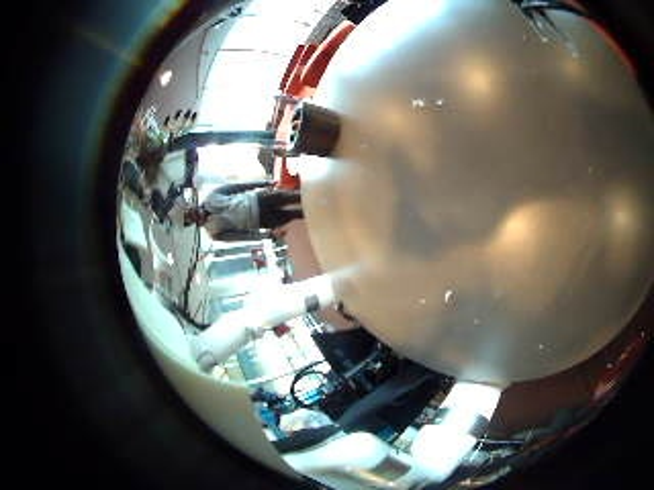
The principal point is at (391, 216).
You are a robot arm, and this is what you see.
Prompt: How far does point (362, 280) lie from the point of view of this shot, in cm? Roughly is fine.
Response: Approx. 28 centimeters

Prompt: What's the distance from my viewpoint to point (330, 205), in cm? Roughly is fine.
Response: Approx. 35 centimeters

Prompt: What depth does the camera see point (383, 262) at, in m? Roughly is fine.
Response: Approx. 0.24 meters

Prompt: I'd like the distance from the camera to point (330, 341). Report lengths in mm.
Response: Approx. 354 millimeters

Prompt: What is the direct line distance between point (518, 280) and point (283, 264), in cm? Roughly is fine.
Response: Approx. 545 centimeters

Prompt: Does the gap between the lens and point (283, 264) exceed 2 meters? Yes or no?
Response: Yes

